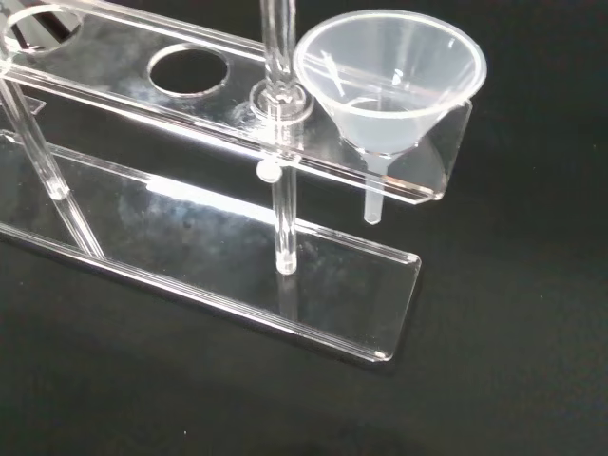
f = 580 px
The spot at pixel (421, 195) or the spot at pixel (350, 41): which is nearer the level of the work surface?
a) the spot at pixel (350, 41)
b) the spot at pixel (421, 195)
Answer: b)
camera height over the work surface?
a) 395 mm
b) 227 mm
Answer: a)
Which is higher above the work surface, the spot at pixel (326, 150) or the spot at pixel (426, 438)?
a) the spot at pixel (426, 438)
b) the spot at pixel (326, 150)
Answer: b)
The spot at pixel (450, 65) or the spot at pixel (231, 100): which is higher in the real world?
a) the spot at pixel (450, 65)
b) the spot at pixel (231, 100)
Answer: a)
